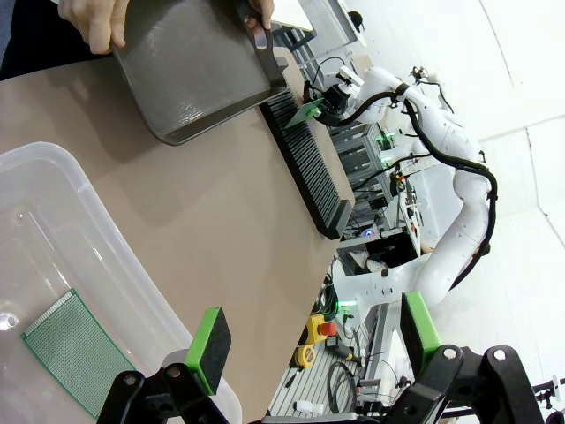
Between the point at (x=372, y=191) and the point at (x=67, y=303), the more distant from the lens is the point at (x=372, y=191).
The point at (x=67, y=303) and the point at (x=97, y=96) are 25.8 cm apart.
The distance from the camera to the point at (x=97, y=96) is 34.7 cm.
The z-distance from the camera to the point at (x=180, y=56) is 42.0 cm.
